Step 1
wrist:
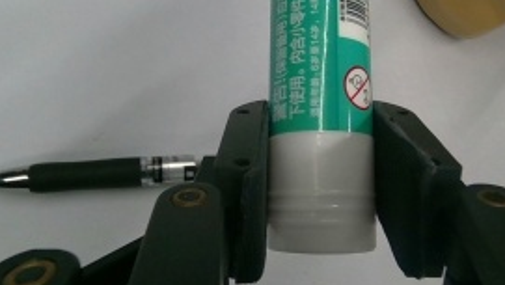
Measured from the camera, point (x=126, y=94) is 0.173 m away.
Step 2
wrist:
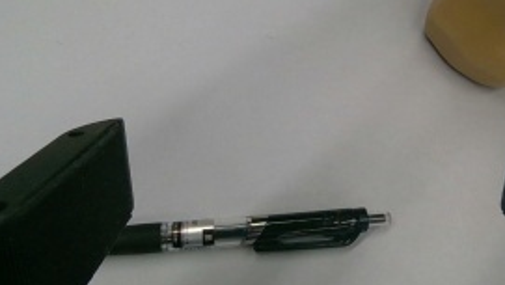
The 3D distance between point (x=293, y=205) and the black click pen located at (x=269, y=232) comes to 0.019 m.
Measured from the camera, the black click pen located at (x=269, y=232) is 0.169 m away.
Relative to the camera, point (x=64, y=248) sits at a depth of 0.073 m.
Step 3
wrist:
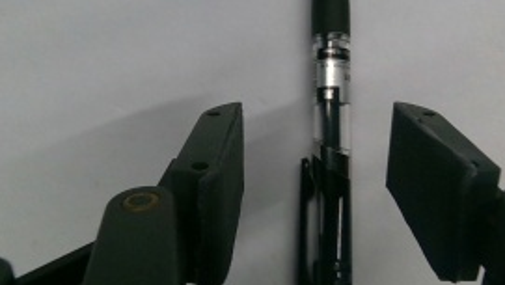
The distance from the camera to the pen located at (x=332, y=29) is 0.118 m.
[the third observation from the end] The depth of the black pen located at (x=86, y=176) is 0.157 m.
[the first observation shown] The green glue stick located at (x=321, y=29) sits 0.088 m from the camera.
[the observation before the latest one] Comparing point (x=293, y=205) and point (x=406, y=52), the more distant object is point (x=406, y=52).
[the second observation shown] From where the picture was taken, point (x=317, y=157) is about 0.190 m away.
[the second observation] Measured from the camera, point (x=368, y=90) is 0.205 m away.
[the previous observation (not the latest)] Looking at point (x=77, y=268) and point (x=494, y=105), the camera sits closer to point (x=77, y=268).
